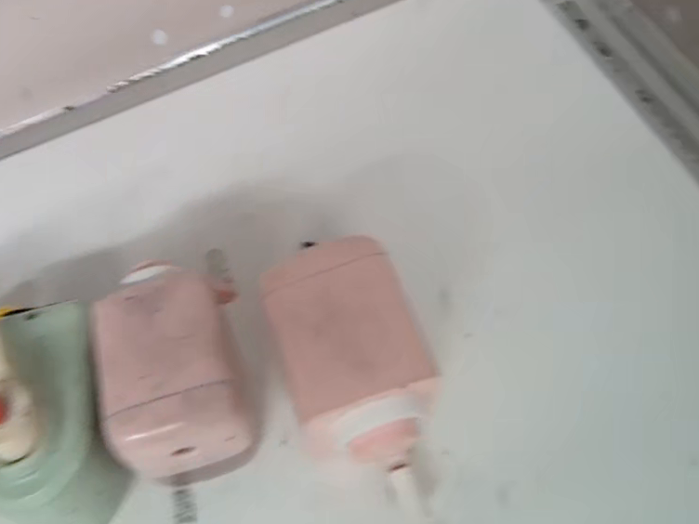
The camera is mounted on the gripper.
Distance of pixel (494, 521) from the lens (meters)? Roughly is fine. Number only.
0.30
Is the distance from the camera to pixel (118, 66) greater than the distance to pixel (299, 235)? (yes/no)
Yes
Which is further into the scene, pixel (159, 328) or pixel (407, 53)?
pixel (407, 53)
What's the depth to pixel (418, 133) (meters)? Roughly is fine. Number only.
0.38
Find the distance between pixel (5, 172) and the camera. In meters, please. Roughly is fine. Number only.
0.37
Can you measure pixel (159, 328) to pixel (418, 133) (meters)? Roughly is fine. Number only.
0.20
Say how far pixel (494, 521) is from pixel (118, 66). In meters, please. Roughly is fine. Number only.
0.34
